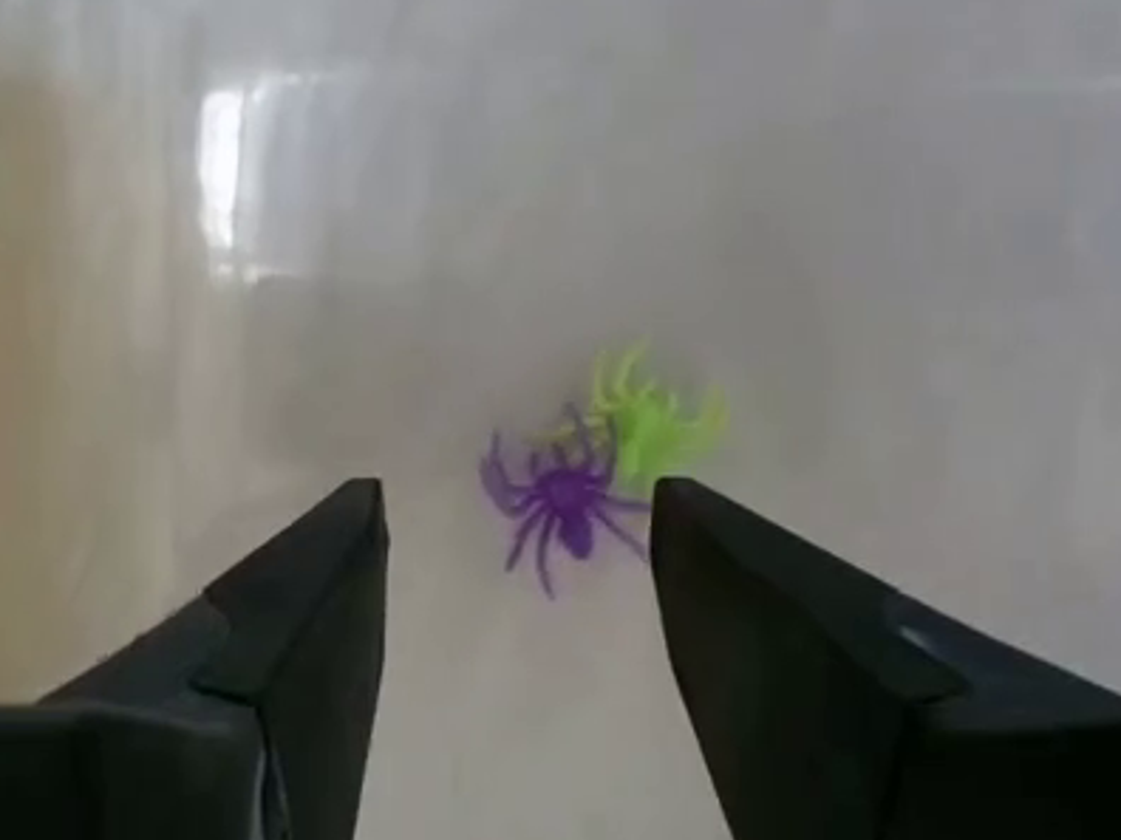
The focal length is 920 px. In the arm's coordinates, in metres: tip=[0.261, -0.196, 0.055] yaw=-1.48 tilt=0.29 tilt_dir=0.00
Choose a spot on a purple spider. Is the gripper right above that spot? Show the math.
Purple spider: at (559, 504)
Spot straight below the gripper: (489, 466)
Error right in the picture ≈ 0.011 m
Error up in the picture ≈ -0.007 m
Picture right, in the arm's axes = (cos(yaw), sin(yaw)) = (cos(-1.48), sin(-1.48)) = (0.091, -0.996)
Picture up, in the arm's axes = (-sin(yaw), cos(yaw)) = (0.996, 0.091)
Move = error right · picture right + error up · picture up = 0.011 · (0.091, -0.996) + (-0.007) · (0.996, 0.091) = (-0.006, -0.012) m
Goal = tip + move = (0.261, -0.196) + (-0.006, -0.012) = (0.255, -0.208) m
Length of the move = √((-0.006)² + (-0.012)²) = 0.013 m
Lined up (within 0.02 m)? 0.013 < 0.02, so yes
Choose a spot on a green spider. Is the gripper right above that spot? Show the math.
Green spider: at (649, 425)
Spot straight below the gripper: (489, 466)
Error right in the picture ≈ 0.027 m
Error up in the picture ≈ 0.007 m
Picture right, in the arm's axes = (cos(yaw), sin(yaw)) = (cos(-1.48), sin(-1.48)) = (0.091, -0.996)
Picture up, in the arm's axes = (-sin(yaw), cos(yaw)) = (0.996, 0.091)
Move = error right · picture right + error up · picture up = 0.027 · (0.091, -0.996) + 0.007 · (0.996, 0.091) = (0.009, -0.026) m
Goal = tip + move = (0.261, -0.196) + (0.009, -0.026) = (0.270, -0.222) m
Length of the move = √(0.009² + (-0.026)²) = 0.028 m
Lined up (within 0.02 m)? 0.028 ≥ 0.02, so no
